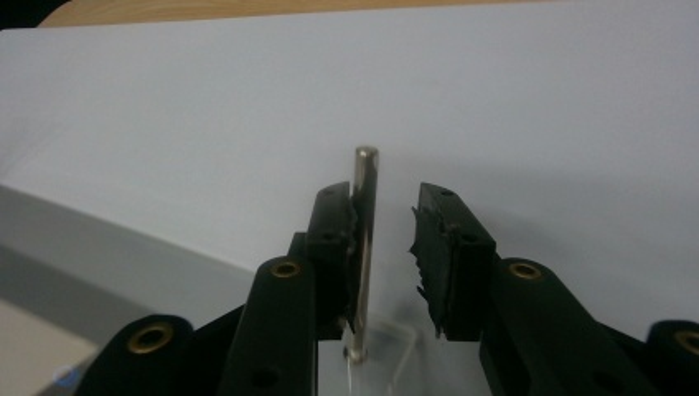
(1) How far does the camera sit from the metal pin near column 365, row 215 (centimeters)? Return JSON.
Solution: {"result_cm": 9.2}
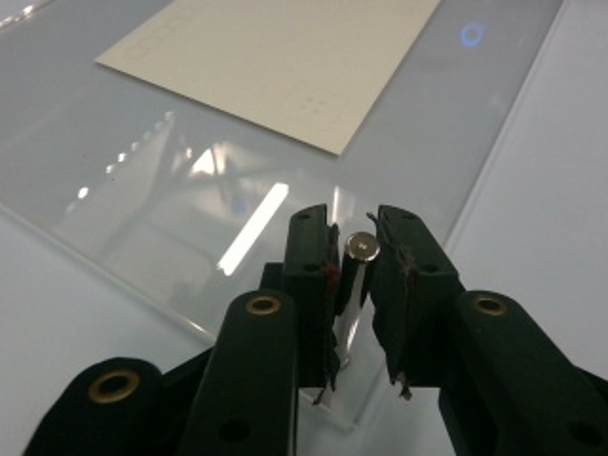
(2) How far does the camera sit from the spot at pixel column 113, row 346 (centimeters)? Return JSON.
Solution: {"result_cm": 13.3}
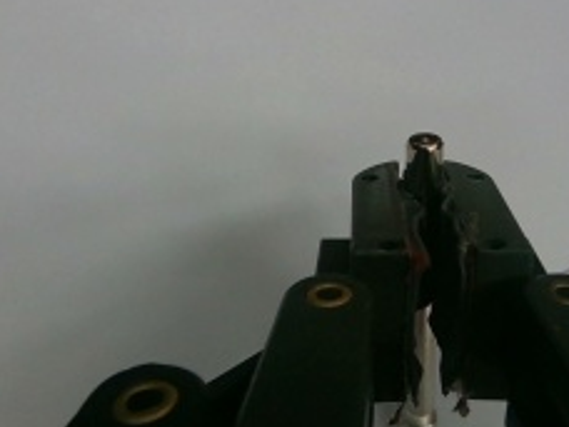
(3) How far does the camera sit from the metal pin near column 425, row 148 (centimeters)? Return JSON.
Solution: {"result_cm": 9.9}
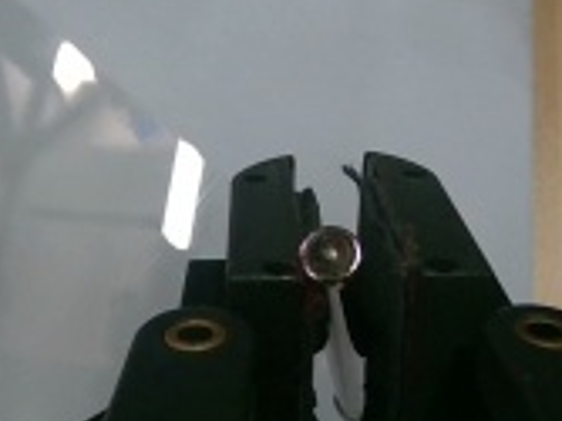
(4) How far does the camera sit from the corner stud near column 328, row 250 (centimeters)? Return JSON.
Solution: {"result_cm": 8.9}
